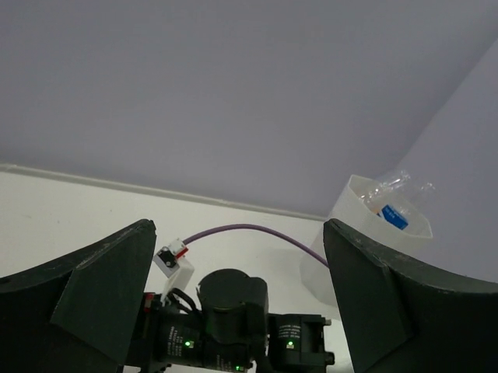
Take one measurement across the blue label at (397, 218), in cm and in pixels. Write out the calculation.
True span ≈ 6.3 cm
Edges: (382, 208), (406, 225)
Apparent span = √((406 - 382)² + (225 - 208)²) = 29 px
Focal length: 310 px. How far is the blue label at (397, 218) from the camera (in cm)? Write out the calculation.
Depth = focal length × true span / apparent span = 310 × 6.3 / 29 = 67.3 cm
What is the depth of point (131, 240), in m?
0.12
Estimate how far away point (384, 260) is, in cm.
9.0
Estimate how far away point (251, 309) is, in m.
0.29
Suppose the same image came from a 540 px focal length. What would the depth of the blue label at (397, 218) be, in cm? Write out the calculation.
Depth = focal length × true span / apparent span = 540 × 6.3 / 29 = 117.3 cm
